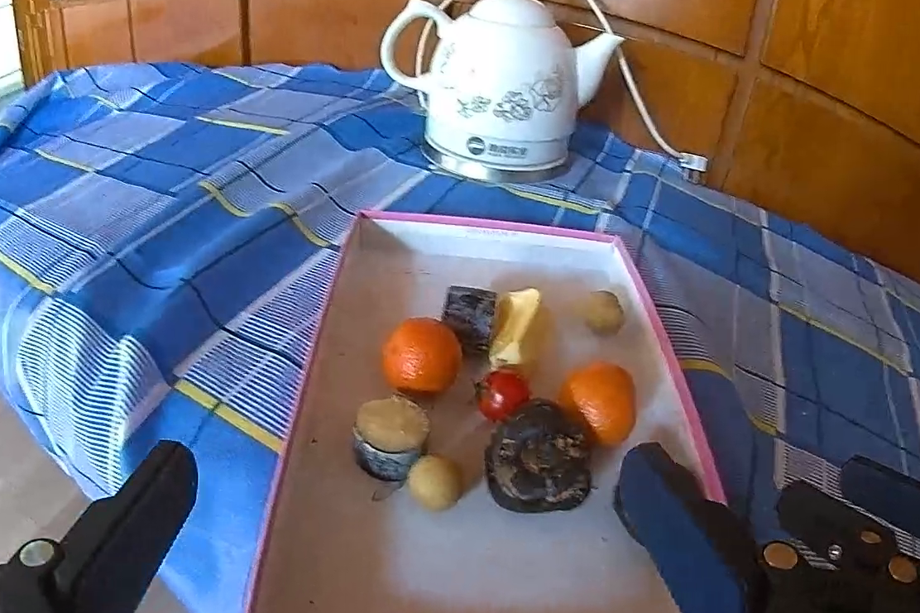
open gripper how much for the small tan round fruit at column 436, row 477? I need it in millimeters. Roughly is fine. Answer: 22
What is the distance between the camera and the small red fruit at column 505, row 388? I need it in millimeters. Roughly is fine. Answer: 235
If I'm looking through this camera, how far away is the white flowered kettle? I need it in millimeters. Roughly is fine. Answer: 413
